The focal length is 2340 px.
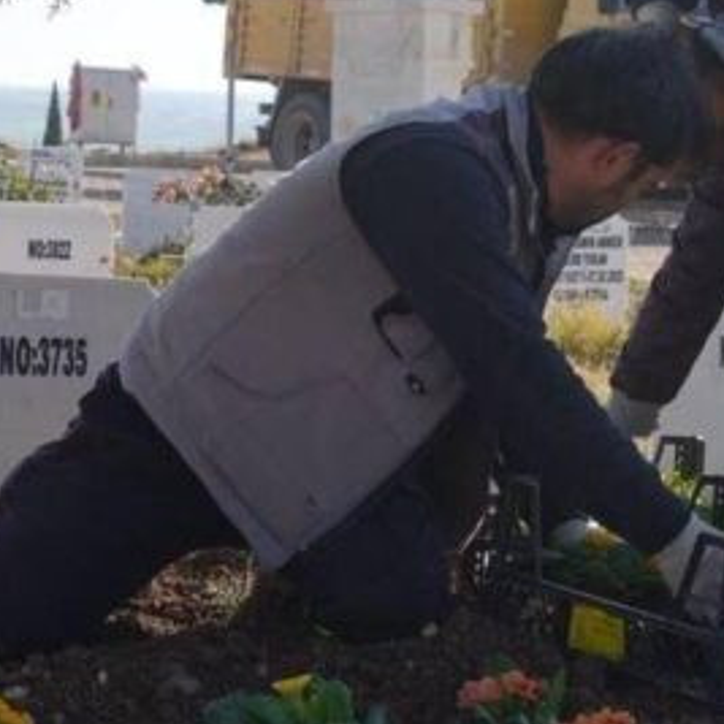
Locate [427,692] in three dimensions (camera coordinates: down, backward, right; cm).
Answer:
(51, -359, 10)

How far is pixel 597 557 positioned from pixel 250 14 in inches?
946

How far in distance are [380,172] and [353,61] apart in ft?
32.0

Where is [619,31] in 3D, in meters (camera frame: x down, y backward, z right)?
(-0.52, -3.68, 0.40)

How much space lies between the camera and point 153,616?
14.3ft

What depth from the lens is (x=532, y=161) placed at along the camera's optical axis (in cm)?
372

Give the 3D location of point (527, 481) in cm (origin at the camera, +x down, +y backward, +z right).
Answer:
(21, -409, 29)

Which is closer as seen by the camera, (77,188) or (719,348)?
(719,348)

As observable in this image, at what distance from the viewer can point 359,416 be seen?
3.85m

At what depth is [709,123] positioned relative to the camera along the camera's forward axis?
3.86 metres

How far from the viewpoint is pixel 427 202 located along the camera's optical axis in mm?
3524

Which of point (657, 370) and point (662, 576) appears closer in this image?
point (662, 576)

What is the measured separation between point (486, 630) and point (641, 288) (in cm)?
961

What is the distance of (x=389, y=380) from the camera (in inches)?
150

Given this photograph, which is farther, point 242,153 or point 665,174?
point 242,153

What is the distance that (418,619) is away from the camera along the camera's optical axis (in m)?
3.84

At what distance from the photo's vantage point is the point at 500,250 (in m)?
3.52

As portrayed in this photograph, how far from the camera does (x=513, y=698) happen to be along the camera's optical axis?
3371mm

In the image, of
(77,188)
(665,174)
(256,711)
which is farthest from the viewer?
(77,188)

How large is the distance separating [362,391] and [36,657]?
679 mm

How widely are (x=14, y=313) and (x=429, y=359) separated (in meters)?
1.71

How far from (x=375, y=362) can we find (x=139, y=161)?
36406 millimetres

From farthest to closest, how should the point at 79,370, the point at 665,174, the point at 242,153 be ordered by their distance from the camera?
the point at 242,153 → the point at 79,370 → the point at 665,174
